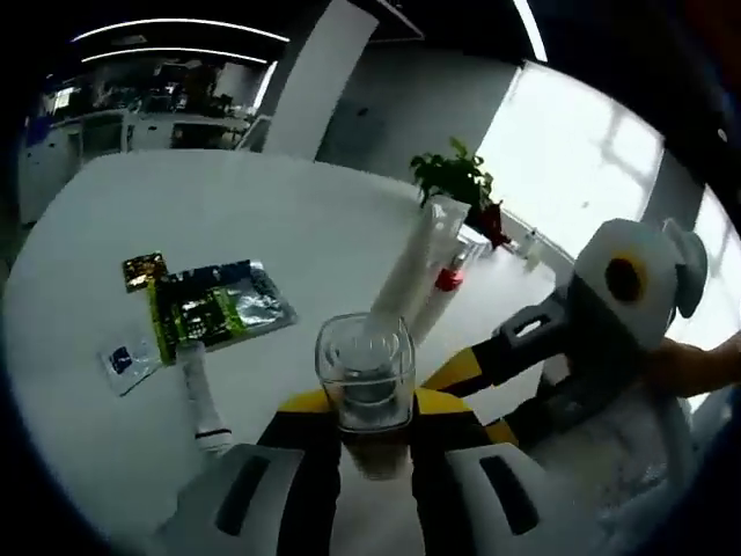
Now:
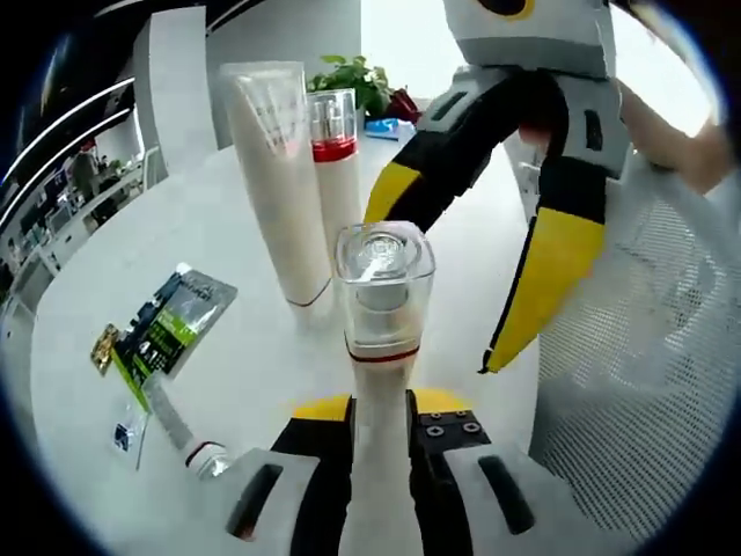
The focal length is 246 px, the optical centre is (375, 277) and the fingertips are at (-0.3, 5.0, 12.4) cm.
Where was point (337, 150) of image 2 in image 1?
[450, 284]
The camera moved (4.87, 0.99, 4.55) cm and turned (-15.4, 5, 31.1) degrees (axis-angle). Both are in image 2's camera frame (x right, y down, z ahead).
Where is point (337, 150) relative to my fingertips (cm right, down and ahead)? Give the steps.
In image 1: (450, 284)
Lens distortion: too large to triangulate
Depth by eye ≈ 14.1 cm
Right of the camera ≈ -2.4 cm
Down from the camera ≈ -8.2 cm
From the fingertips = (right, down, depth) − fingertips = (-2.4, -8.2, 14.1) − (-0.3, 5.0, 12.4) = (-2.1, -13.2, 1.7) cm
Would closing now pinch that exact spot? no
